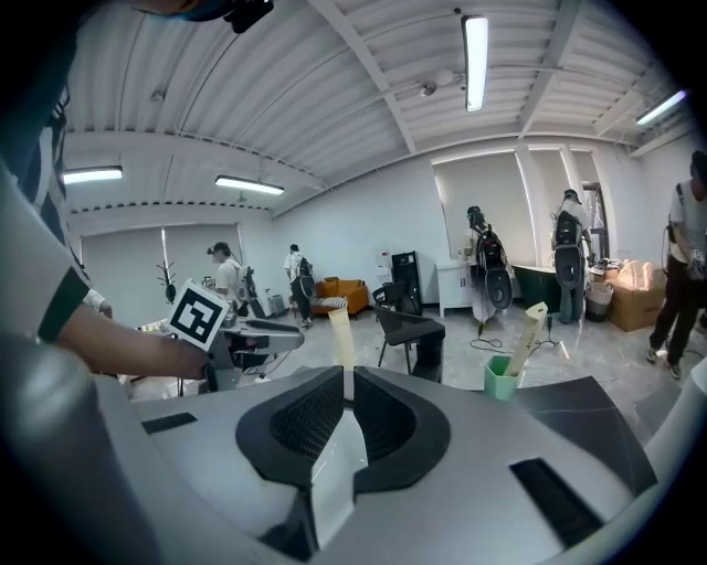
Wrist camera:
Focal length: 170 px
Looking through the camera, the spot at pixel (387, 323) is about 134 cm away.
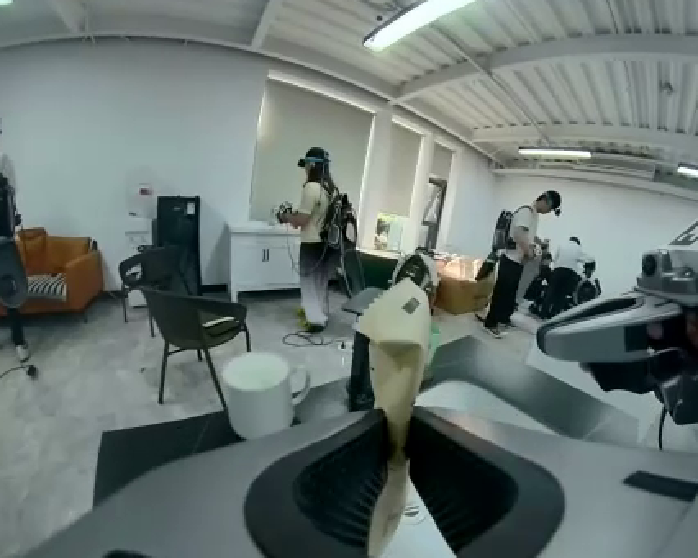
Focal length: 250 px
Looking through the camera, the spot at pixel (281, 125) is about 270 cm away.
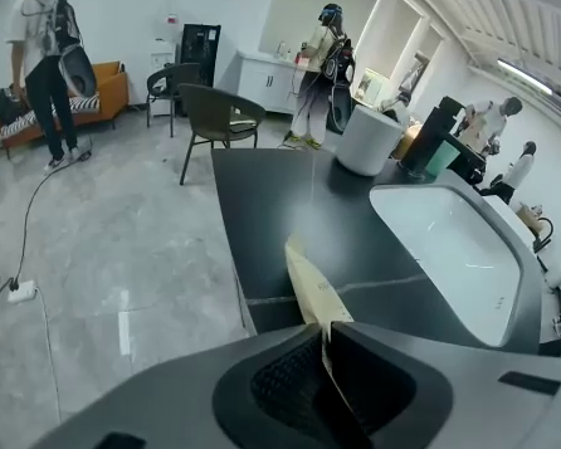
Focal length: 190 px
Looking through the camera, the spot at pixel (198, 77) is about 181 cm away.
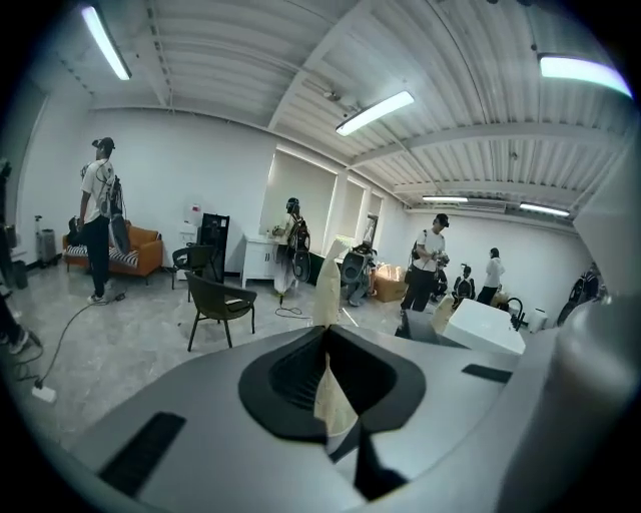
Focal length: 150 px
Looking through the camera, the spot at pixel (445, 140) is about 147 cm away.
